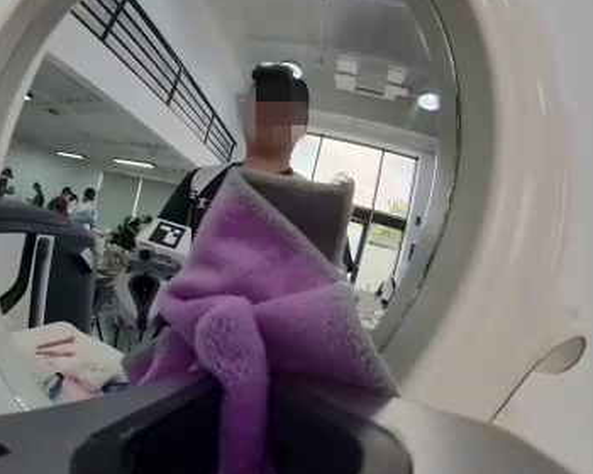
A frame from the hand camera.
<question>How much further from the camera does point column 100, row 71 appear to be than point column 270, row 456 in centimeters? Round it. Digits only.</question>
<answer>198</answer>
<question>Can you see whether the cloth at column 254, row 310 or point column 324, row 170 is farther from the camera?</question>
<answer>point column 324, row 170</answer>
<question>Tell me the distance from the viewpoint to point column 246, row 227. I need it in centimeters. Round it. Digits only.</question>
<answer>11</answer>
